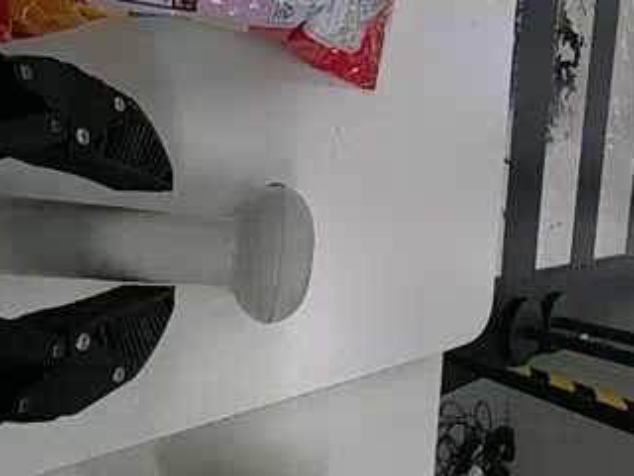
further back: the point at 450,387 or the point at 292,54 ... the point at 450,387
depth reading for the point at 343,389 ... 38.2 cm
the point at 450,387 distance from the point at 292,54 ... 178.0 cm
